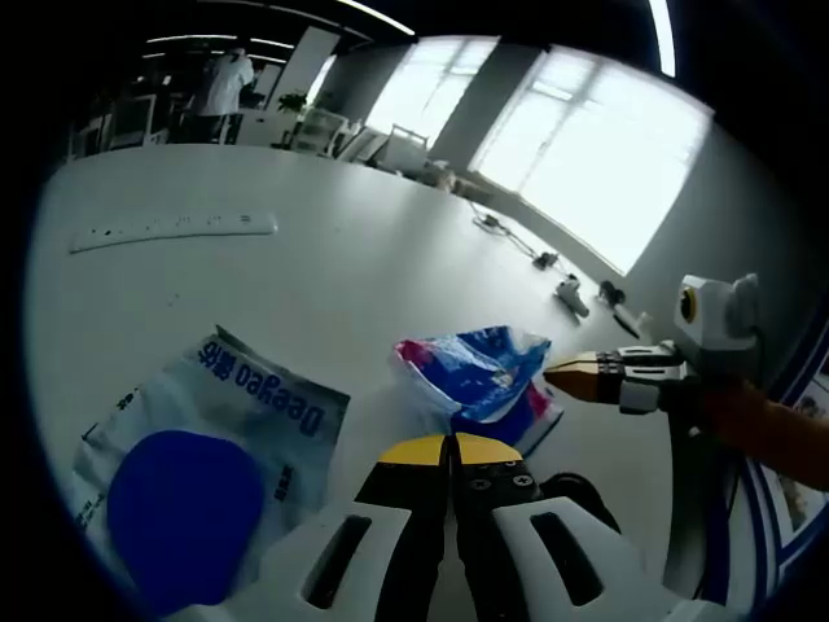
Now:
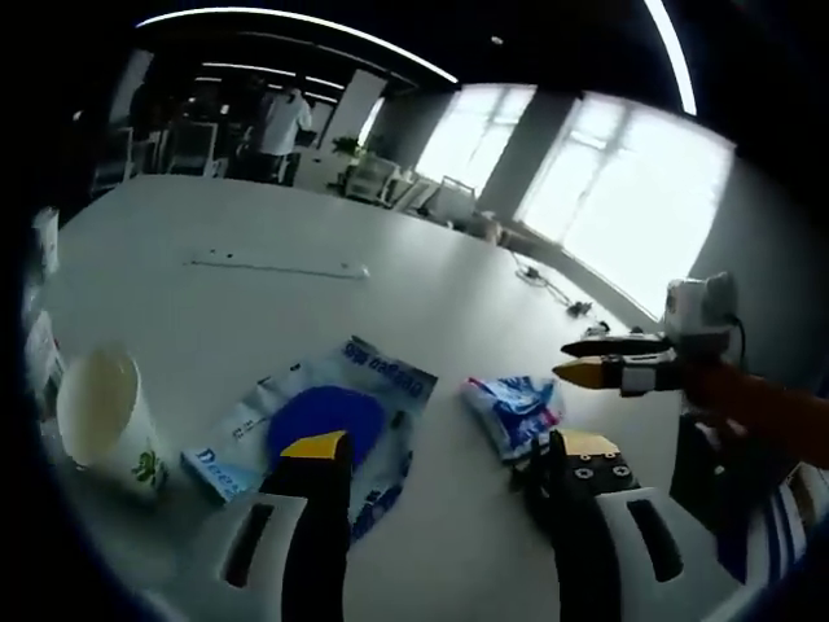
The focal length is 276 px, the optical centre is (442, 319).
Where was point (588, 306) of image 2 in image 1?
[555, 257]
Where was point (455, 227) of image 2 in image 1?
[405, 176]
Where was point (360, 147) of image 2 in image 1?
[309, 104]
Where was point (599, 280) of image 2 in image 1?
[560, 231]
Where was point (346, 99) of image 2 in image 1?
[295, 57]
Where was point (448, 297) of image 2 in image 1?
[386, 249]
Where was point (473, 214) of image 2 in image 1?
[425, 164]
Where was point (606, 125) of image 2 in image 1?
[573, 77]
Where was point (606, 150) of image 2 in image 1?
[572, 102]
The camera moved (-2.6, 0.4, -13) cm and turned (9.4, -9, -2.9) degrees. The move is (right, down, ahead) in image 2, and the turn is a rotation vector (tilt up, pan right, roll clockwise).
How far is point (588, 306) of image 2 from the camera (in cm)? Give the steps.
In image 1: (555, 257)
Lens distortion: too large to triangulate
Depth by eye: about 105.4 cm
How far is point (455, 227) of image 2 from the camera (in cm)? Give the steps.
In image 1: (405, 176)
Lens distortion: too large to triangulate
Depth by eye: about 221.1 cm
